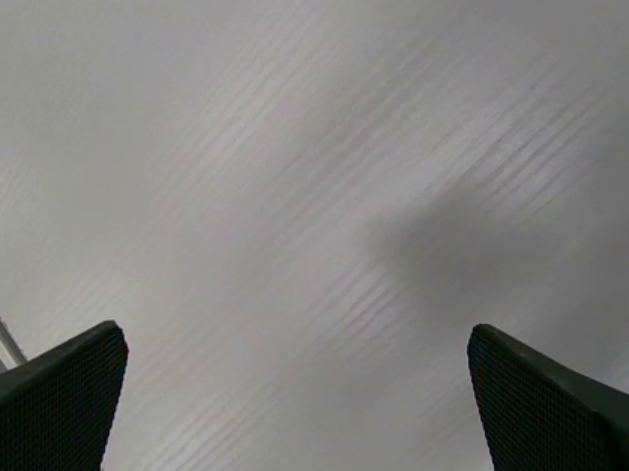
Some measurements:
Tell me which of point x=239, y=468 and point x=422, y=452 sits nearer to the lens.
point x=422, y=452
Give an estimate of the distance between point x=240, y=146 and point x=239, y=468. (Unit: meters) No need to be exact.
approx. 0.14 metres
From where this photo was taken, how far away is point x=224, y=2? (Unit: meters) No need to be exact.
approx. 0.24 metres
